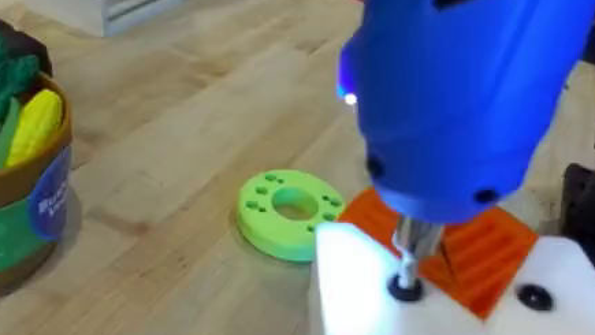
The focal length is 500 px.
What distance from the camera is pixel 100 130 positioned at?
446 millimetres

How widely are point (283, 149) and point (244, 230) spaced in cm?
12.7

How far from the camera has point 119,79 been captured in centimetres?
51.7

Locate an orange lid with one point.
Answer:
(483, 259)

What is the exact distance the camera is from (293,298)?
34.4 cm

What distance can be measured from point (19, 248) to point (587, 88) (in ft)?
2.56

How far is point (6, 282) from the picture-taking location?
298 mm

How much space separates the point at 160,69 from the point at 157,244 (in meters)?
0.26

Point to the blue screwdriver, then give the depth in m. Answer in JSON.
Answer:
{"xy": [478, 54], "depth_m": 0.118}

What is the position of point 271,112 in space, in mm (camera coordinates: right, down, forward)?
(-28, -58, 527)

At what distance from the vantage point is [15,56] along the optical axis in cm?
40.7

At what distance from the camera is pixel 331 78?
2.027 ft

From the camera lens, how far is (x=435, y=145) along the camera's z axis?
131 millimetres

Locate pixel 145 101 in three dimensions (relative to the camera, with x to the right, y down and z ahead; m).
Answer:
(-0.151, -0.065, 0.495)

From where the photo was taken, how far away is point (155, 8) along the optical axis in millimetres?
658

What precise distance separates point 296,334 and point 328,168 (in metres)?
0.18

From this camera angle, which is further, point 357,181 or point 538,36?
point 357,181

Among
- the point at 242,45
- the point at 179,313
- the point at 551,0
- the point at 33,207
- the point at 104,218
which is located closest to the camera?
the point at 551,0

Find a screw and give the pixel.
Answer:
(404,286)
